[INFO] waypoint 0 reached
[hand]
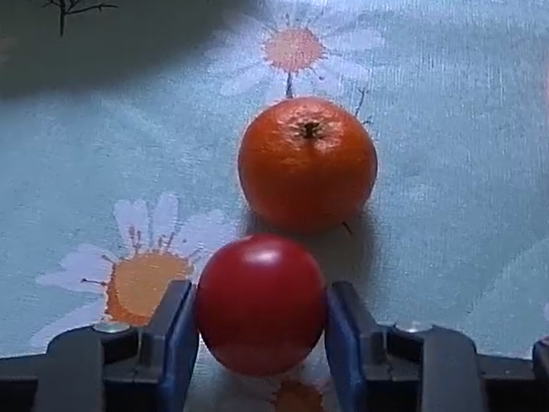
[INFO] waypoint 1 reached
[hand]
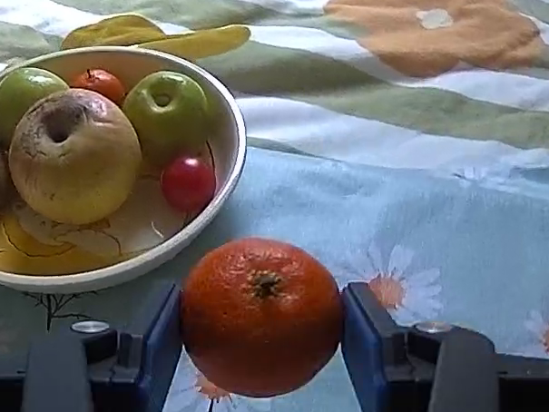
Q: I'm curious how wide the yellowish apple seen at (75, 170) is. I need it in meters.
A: around 0.069m
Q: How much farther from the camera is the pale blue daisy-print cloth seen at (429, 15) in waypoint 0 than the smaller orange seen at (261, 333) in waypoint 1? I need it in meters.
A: 0.121m
